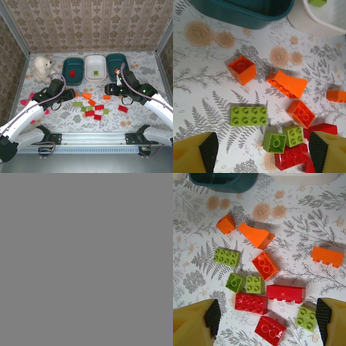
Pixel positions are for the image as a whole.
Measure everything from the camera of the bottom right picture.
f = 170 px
1. The red bricks at 251,303: how wide? Tell me briefly.
3.2 centimetres or so.
2. In this picture, how far from the camera is the red bricks at 251,303? Tell me briefly.
It's about 32.1 centimetres away.
